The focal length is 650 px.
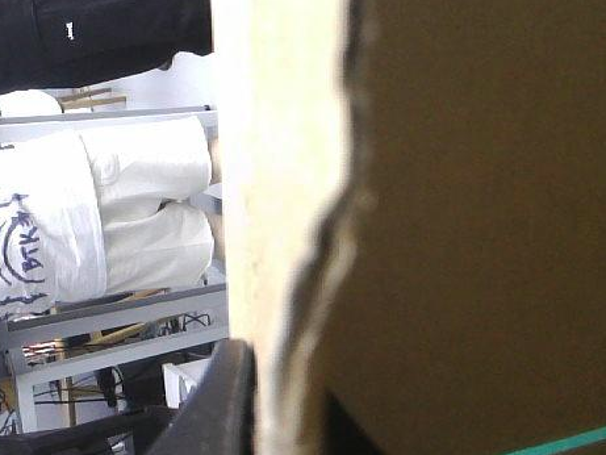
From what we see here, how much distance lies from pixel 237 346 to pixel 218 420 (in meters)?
0.025

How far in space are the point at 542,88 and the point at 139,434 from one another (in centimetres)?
242.2

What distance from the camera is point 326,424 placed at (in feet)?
0.284

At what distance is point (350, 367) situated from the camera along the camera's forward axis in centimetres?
14.9

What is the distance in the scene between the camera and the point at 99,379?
3.398 meters

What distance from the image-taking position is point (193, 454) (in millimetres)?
79

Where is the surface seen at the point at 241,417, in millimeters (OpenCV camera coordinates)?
(-8, 26, 89)

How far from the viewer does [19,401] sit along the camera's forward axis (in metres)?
2.732

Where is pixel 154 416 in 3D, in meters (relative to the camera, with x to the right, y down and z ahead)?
(-0.549, 0.697, 2.388)

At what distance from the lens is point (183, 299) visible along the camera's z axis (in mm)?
3142

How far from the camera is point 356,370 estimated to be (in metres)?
0.150

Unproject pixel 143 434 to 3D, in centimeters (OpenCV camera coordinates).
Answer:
(-57.9, 75.4, 235.6)

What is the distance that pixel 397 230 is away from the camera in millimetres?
148

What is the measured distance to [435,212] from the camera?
0.149 m
